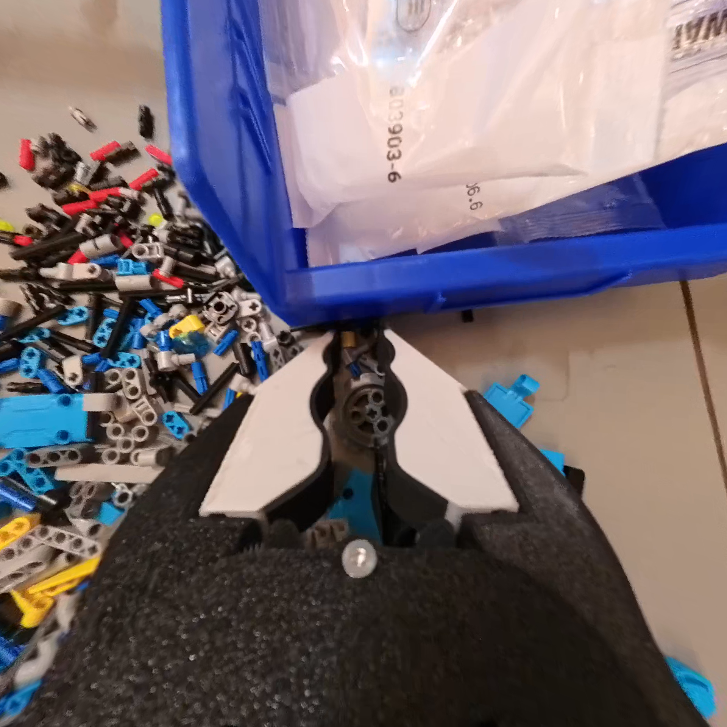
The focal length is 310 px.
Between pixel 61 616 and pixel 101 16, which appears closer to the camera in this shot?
pixel 61 616

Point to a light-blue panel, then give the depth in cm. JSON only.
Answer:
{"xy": [511, 397], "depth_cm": 15.5}

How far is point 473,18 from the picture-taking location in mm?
90

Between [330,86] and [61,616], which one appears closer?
[330,86]

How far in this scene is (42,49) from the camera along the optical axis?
17.3 cm

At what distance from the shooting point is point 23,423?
14.2 centimetres

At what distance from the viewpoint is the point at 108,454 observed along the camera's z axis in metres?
0.14

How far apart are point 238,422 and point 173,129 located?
6.8 centimetres

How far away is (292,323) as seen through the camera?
0.425 feet

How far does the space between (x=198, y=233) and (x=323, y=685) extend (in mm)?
183

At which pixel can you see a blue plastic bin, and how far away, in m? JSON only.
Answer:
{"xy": [472, 283], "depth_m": 0.116}

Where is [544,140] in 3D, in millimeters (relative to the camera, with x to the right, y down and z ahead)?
(51, -62, 85)

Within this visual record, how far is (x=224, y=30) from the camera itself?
8.7 cm

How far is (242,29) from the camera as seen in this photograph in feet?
0.33

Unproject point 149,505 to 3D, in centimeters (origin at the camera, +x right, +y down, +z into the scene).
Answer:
(-4.5, 3.0, 6.4)

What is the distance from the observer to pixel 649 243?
0.12 meters

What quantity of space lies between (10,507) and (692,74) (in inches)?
12.62

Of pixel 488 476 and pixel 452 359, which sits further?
pixel 452 359

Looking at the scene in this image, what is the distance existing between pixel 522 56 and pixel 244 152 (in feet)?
0.27
